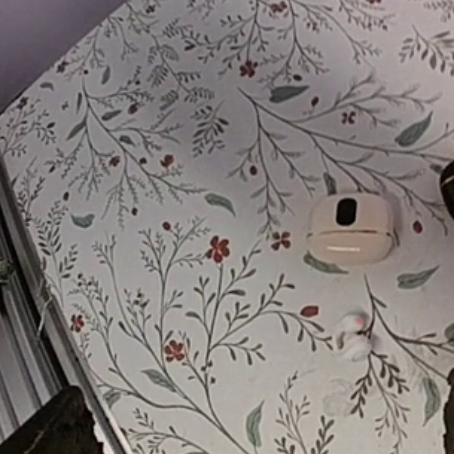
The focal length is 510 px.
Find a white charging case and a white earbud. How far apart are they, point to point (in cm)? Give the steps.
White charging case: at (352, 224), depth ~ 29.6 cm
White earbud: at (352, 341), depth ~ 27.6 cm
Offset across the image ~ 6.7 cm
Depth offset = 29.6 - 27.6 = 2.0 cm
Total distance = sqrt(offset across the image**2 + depth offset**2) = sqrt(6.7**2 + 2.0**2) = 7.0 cm
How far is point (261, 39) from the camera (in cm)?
44.7
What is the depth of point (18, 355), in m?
0.362
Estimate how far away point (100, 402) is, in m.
0.315
